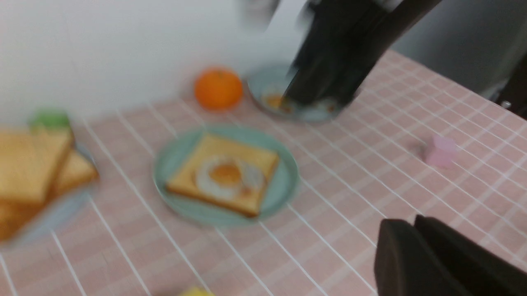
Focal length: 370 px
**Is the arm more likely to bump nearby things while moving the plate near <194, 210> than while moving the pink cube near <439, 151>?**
Yes

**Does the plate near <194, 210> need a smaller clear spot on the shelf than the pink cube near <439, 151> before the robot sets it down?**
No

